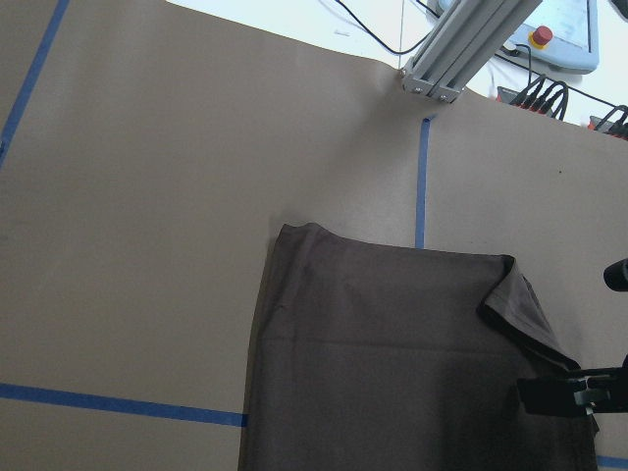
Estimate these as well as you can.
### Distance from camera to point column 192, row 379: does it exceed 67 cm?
No.

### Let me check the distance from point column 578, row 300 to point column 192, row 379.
41.7 cm.

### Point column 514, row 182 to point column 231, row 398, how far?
39.6 cm.

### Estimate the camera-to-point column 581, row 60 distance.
74.6 cm.

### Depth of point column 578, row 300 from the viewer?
50.6 cm.

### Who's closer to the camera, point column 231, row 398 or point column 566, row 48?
Point column 231, row 398.

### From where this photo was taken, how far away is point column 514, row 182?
53.6 cm.

